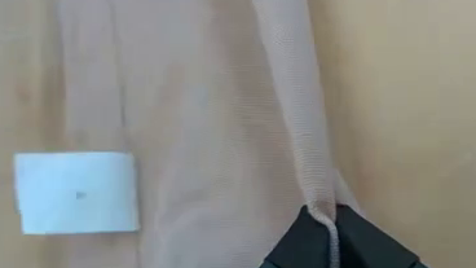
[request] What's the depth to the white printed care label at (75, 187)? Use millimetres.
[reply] 159mm
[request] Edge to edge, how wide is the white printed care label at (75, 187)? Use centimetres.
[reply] 3.1cm
